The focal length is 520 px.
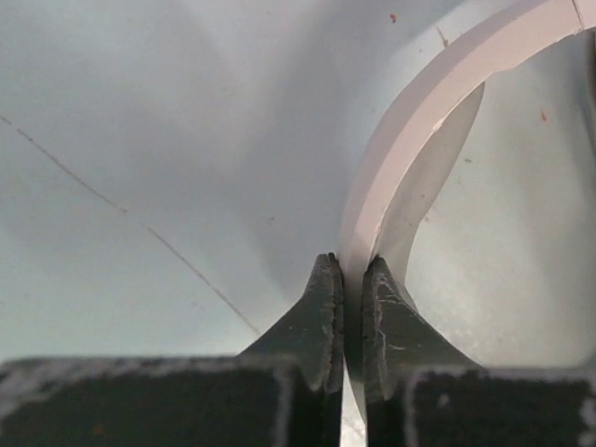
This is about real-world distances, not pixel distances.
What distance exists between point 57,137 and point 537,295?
170 millimetres

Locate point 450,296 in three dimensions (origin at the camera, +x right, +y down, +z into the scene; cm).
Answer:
(5.5, 2.6, 18.0)

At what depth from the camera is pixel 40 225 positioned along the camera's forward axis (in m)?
0.165

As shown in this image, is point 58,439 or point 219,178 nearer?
point 58,439

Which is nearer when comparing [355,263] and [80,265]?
[355,263]

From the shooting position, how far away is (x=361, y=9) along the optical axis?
16.8 cm

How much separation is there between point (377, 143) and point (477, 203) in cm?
7.4

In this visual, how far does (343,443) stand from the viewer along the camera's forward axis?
0.231 ft

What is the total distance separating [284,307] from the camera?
17.4 centimetres

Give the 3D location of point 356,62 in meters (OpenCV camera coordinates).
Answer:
(0.020, -0.054, 0.170)

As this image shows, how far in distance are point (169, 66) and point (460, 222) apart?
0.109 m

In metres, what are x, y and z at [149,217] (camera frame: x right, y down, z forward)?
(-0.045, -0.002, 0.168)

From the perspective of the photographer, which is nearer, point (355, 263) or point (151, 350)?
point (355, 263)

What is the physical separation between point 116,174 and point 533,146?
0.465 feet

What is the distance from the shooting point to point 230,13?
16.5cm

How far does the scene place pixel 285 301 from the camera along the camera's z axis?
0.572 ft

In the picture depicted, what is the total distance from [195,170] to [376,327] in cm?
9.4

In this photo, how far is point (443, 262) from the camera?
0.179 meters

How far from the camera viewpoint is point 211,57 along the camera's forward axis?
16.5cm

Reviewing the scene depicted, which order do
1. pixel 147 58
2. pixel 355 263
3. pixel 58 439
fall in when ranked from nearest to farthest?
pixel 58 439 < pixel 355 263 < pixel 147 58

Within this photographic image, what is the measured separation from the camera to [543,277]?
18.3cm

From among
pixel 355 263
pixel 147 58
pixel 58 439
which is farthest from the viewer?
pixel 147 58

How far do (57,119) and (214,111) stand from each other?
46 mm
